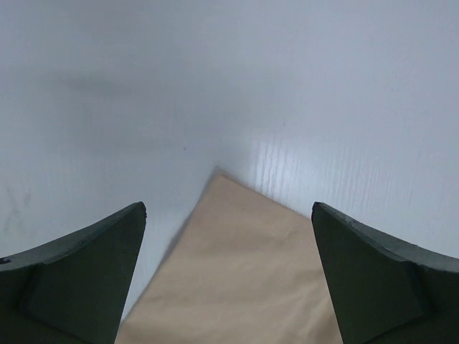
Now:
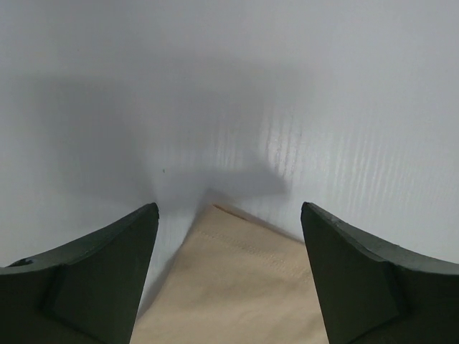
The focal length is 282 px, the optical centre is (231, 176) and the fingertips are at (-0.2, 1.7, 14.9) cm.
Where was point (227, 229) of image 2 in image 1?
[230, 194]
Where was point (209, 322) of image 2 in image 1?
[216, 270]
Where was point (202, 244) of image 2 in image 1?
[211, 205]
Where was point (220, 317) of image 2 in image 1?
[225, 266]
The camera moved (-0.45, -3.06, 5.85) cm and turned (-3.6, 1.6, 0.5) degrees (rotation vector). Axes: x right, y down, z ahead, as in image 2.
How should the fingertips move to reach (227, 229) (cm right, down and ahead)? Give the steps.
In image 1: (230, 194)
Lens distortion: small
Without the rotation = (230, 194) rotated by (3.6, -1.6, -0.5) degrees = (222, 176)
Shift in y = 176 − 229 = -53 px
Pixels from centre = 176 − 176 = 0 px
Depth = (focal length × move down − pixels from centre × move ahead) / shift = (282 × (-3.06) − 0 × 5.85) / (-53) = (-862.92 − 0) / (-53) = -862.92 / (-53) = 16.3 cm
Right of the camera = (x − centre x) × depth / focal length = (227 − 231) × 16.3 / 282 = -0.2 cm
Down from the camera = (y − centre y) × depth / focal length = (229 − 176) × 16.3 / 282 = 3.1 cm
Offset = (right, down, depth) − fingertips = (-0.2, 3.1, 16.3) − (-0.2, 1.7, 14.9) = (0.0, 1.4, 1.4) cm
Between the fingers? no
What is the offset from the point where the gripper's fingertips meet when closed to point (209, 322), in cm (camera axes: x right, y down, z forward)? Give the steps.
In image 1: (216, 270)
Lens distortion: small
Without the rotation = (216, 270) rotated by (3.6, -1.6, -0.5) degrees = (209, 251)
Shift in y = 251 − 322 = -71 px
Pixels from centre = 251 − 176 = 75 px
Depth = (focal length × move down − pixels from centre × move ahead) / shift = (282 × (-3.06) − 75 × 5.85) / (-71) = (-862.92 − 438.75) / (-71) = -1301.67 / (-71) = 18.3 cm
Right of the camera = (x − centre x) × depth / focal length = (209 − 231) × 18.3 / 282 = -1.4 cm
Down from the camera = (y − centre y) × depth / focal length = (322 − 176) × 18.3 / 282 = 9.5 cm
Offset = (right, down, depth) − fingertips = (-1.4, 9.5, 18.3) − (-0.2, 1.7, 14.9) = (-1.2, 7.8, 3.4) cm
Between the fingers? no
